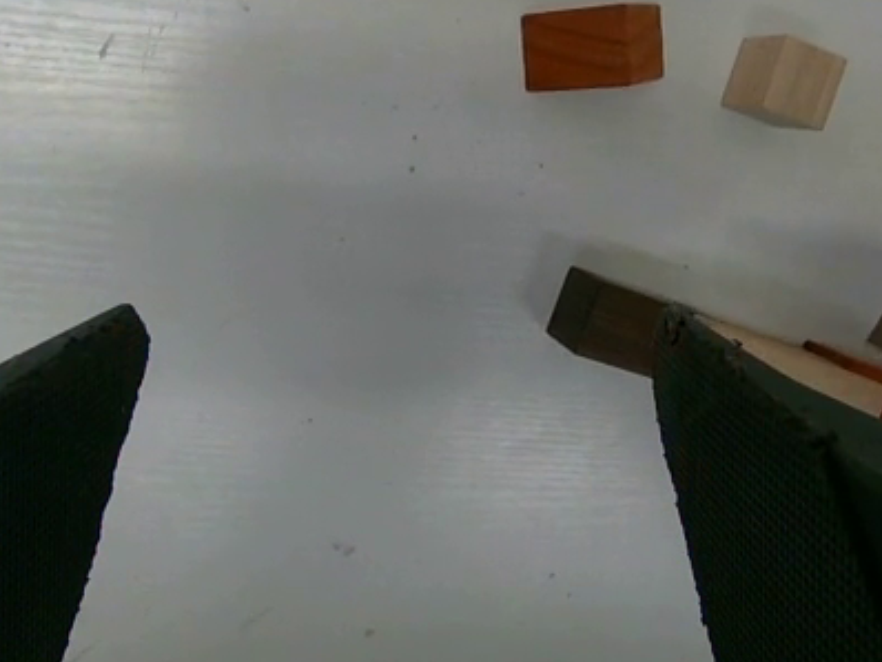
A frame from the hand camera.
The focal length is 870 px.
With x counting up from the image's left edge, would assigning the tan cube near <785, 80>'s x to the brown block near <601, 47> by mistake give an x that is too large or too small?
Too large
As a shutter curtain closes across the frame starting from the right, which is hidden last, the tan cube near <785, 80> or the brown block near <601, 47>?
The brown block
